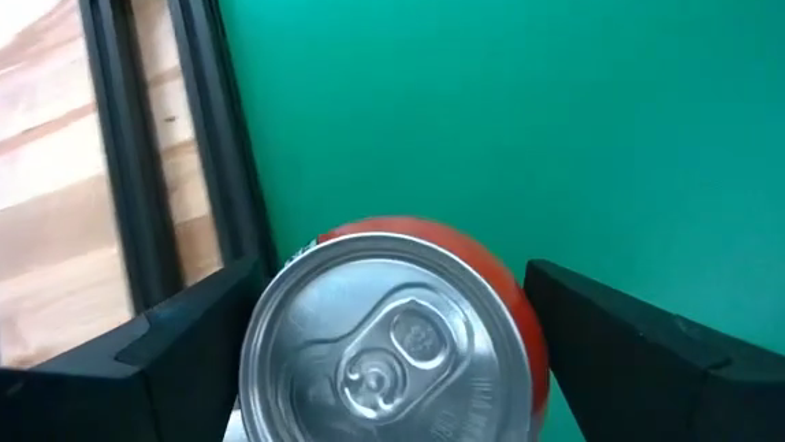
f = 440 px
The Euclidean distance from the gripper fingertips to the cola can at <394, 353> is 1.2 in.
